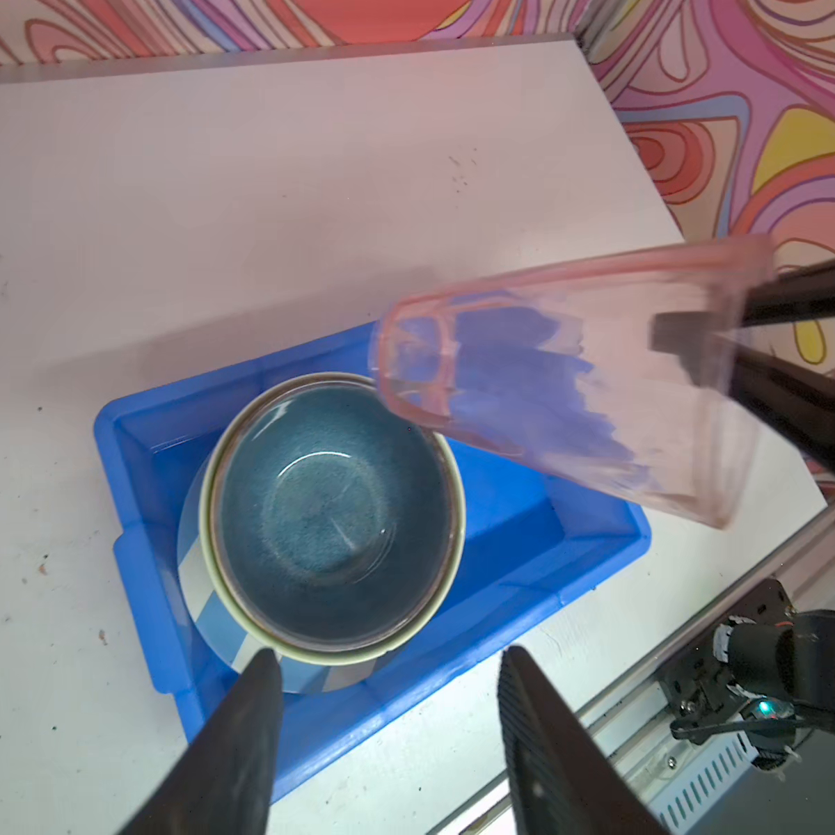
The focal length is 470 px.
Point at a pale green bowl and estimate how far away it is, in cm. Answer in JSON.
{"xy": [454, 557], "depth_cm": 27.7}
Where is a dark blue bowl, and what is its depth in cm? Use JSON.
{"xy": [335, 506], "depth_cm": 31.9}
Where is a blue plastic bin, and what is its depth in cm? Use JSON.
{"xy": [133, 520], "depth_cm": 28.1}
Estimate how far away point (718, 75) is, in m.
0.61
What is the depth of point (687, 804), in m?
0.43
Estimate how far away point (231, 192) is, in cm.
46.9
